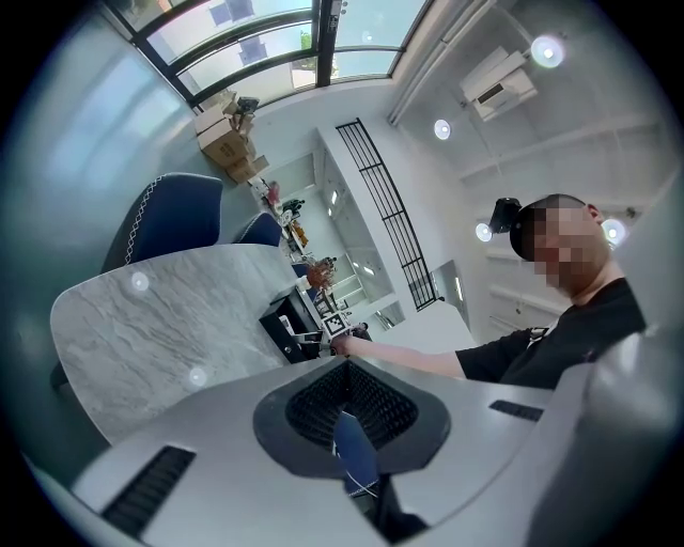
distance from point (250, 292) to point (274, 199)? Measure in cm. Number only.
540.2

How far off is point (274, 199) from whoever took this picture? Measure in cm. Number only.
476.5

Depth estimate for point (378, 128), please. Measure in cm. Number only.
353.5

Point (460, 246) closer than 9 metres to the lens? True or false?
True

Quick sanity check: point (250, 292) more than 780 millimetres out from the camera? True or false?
False

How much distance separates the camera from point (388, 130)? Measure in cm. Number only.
356.2

